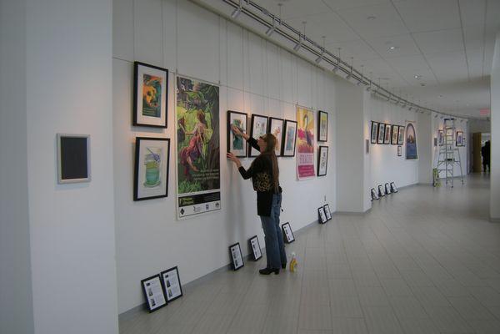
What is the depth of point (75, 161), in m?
2.791
